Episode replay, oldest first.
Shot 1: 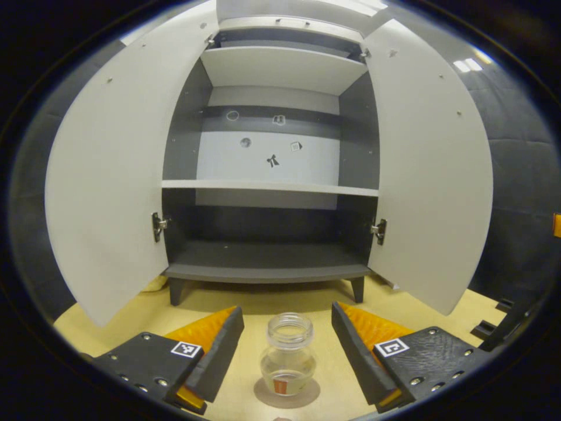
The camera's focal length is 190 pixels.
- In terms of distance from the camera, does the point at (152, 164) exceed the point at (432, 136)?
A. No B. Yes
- B
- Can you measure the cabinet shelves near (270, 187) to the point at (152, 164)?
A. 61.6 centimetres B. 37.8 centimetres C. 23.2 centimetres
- C
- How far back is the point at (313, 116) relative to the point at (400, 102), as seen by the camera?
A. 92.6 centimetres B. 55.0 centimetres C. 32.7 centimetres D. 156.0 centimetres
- C
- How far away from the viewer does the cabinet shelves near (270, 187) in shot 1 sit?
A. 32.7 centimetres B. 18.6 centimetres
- A
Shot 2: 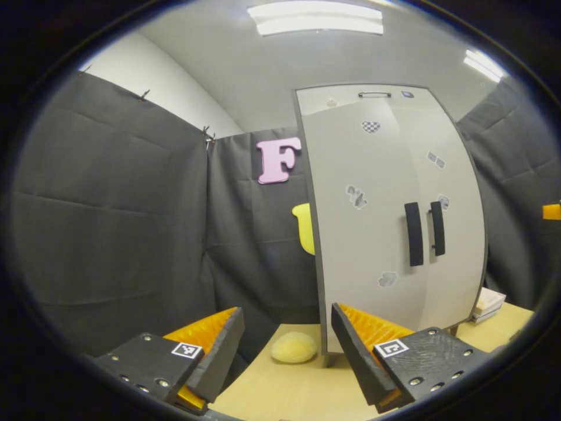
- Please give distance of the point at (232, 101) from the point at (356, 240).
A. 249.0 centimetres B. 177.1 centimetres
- B
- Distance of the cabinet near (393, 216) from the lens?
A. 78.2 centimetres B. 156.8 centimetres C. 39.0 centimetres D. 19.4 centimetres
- D
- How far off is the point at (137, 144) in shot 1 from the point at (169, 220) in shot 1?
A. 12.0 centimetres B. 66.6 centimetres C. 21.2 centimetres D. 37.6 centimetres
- C
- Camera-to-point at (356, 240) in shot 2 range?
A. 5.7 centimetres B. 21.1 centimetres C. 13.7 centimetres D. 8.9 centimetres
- B
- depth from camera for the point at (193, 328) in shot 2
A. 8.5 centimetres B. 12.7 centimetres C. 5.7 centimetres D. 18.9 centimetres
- A
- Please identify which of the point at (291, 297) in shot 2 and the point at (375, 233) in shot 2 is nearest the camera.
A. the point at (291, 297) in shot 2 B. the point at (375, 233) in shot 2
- B
